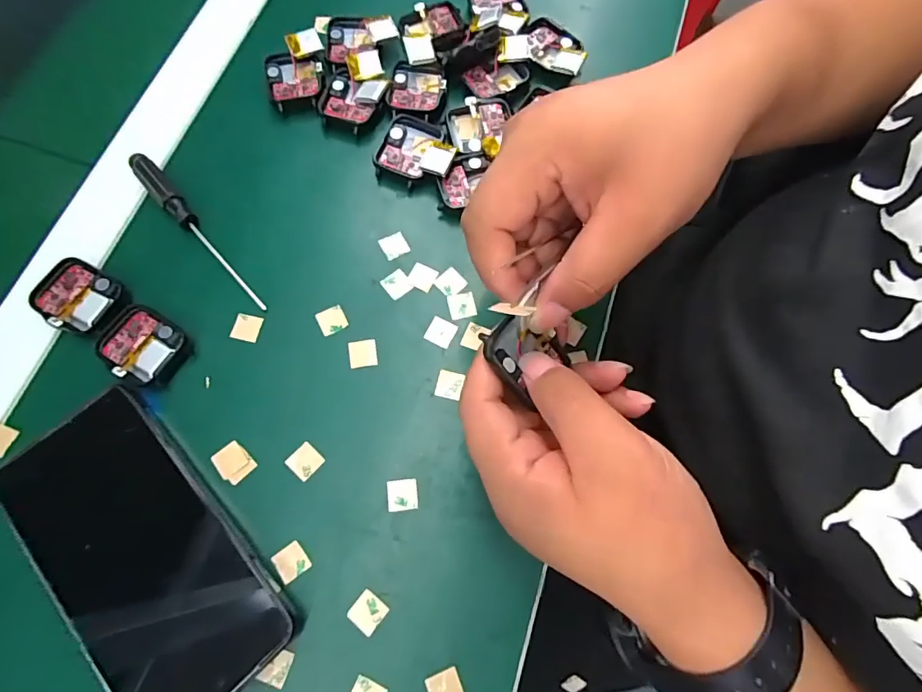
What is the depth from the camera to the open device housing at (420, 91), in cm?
33.1
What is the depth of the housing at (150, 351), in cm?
27.3
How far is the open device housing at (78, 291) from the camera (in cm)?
27.9
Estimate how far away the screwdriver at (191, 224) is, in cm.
29.5
